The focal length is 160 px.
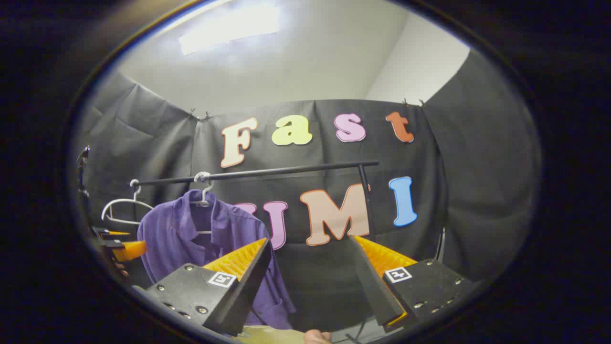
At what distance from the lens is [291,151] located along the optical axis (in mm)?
834

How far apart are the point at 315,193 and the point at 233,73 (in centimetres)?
208.1

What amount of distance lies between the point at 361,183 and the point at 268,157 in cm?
52.4

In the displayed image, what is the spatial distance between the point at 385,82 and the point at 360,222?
1.973 meters

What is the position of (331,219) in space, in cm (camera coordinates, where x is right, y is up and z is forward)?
(11.1, -23.4, 68.4)

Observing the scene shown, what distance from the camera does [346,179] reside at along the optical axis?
74.8cm

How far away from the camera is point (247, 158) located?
837 mm

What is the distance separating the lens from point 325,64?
1.561 m

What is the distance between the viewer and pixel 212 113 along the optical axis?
1.084 meters

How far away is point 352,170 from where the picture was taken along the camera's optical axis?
0.765 m

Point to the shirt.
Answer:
(181, 234)

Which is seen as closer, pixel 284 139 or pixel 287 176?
pixel 287 176

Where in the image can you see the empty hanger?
(121, 205)

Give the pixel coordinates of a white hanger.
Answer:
[203, 202]

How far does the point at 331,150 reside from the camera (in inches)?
32.56

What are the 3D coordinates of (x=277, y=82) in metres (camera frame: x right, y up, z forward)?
(-0.461, 1.588, 1.872)

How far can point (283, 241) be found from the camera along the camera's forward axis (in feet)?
2.220

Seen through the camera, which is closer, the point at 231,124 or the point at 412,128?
the point at 412,128

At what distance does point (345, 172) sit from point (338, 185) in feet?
0.294

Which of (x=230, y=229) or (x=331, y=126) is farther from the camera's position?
(x=331, y=126)
